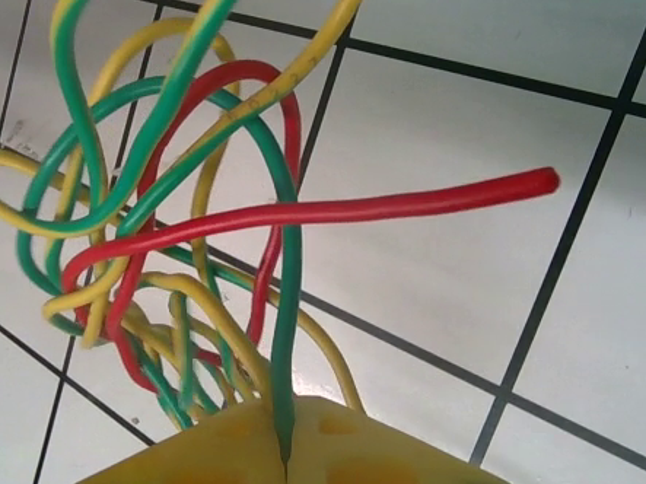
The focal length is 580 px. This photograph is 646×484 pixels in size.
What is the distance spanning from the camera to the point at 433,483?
67mm

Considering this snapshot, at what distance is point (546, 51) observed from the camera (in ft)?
0.63

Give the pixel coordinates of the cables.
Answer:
(190, 245)

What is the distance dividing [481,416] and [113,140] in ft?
0.68

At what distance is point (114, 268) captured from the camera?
10.4 cm

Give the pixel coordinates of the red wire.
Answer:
(420,203)

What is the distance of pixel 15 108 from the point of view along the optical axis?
12.29 inches

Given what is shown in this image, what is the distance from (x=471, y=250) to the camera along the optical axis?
20.5 centimetres

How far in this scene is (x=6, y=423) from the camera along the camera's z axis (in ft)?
1.06

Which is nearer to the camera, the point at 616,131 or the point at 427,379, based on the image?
the point at 616,131

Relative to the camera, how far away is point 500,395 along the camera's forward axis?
20.2 cm

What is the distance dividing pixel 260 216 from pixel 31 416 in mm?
292

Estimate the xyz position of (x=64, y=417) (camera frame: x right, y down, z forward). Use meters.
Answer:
(-0.138, 0.094, 0.299)

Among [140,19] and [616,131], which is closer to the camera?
[616,131]

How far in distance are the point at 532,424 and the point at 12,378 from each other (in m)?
0.28

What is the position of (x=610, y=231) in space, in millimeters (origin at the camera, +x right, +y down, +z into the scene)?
(89, -4, 186)

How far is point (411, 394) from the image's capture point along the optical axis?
0.707 feet

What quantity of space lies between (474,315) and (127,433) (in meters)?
0.18

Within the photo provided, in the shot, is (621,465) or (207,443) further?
(621,465)
